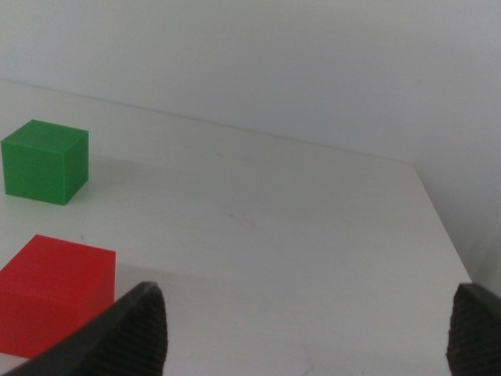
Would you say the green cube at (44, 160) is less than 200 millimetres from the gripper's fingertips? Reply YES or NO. NO
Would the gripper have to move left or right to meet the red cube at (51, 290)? Left.
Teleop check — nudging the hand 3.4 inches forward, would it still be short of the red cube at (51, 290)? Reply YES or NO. YES
